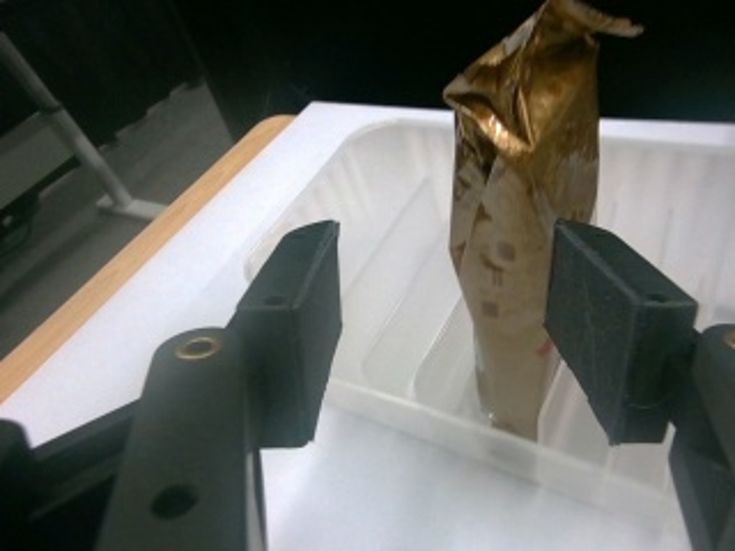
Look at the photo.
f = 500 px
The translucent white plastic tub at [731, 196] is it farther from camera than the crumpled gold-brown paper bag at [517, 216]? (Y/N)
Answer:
Y
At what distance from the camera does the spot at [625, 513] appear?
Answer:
approx. 7.6 inches
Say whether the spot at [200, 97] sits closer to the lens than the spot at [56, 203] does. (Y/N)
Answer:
N
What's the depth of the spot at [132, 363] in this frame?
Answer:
approx. 13.5 inches
